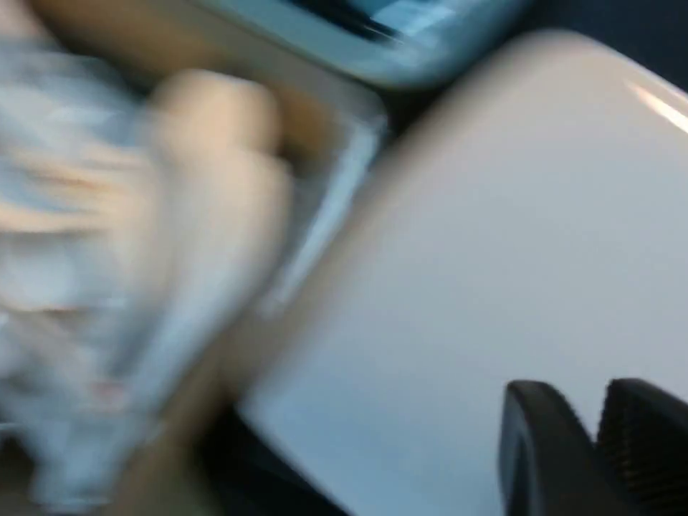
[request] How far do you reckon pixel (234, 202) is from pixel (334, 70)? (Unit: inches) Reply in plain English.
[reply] The estimated distance from pixel (334, 70) to pixel (234, 202) is 2.5 inches.
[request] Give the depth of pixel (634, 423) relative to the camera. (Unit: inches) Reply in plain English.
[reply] Seen from the camera, pixel (634, 423) lies at a depth of 4.0 inches.
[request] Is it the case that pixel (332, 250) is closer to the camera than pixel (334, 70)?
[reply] no
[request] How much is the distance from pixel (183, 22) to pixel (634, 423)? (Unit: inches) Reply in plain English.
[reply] Pixel (183, 22) and pixel (634, 423) sit about 9.0 inches from each other.
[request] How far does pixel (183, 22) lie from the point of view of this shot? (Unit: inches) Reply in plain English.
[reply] The camera is separated from pixel (183, 22) by 10.3 inches.
